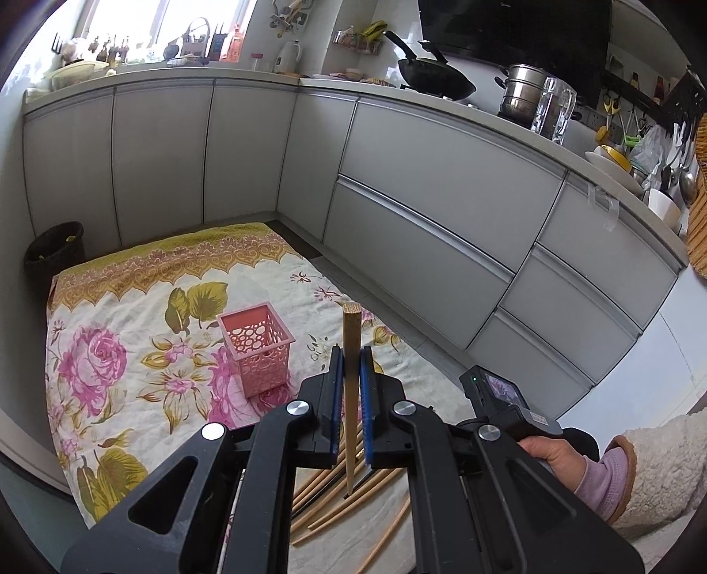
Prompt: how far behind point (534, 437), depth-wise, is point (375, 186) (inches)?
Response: ~28.5 inches

